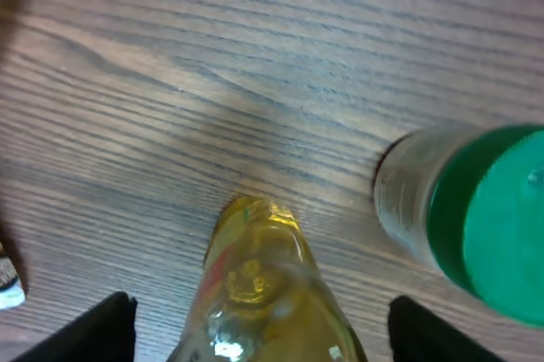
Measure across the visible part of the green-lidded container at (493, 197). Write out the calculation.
Real span ~ 5.8 cm
Edges: (493, 130), (493, 307)
Apparent span = 307 - 130 = 177 px
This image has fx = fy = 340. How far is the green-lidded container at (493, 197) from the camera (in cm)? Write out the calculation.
Distance = focal length * real span / apparent span = 340 * 5.8 / 177 = 11.1 cm
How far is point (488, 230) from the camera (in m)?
0.106
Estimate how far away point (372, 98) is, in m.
0.180
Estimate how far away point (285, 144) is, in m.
0.181
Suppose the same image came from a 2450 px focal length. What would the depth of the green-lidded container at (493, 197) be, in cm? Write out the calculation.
Distance = focal length * real span / apparent span = 2450 * 5.8 / 177 = 80.3 cm
